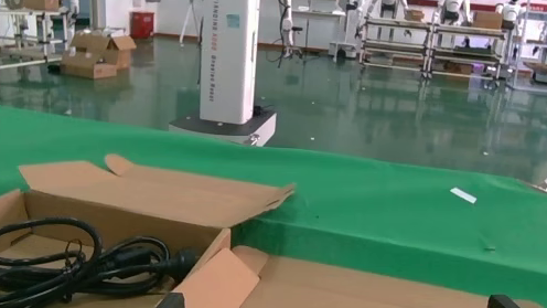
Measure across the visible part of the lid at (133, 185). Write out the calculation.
Physical size ≈ 32.2 cm
Edges: (20, 166), (269, 209)
Apparent size = sqrt((269 - 20)^2 + (209 - 166)^2) = 253 px
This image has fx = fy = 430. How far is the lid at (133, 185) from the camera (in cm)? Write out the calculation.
Depth = focal length * physical size / apparent size = 430 * 32.2 / 253 = 54.7 cm
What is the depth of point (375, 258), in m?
0.483
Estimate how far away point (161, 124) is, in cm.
344.2
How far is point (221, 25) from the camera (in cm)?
251.5
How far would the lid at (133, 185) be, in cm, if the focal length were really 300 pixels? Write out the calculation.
Depth = focal length * physical size / apparent size = 300 * 32.2 / 253 = 38.2 cm
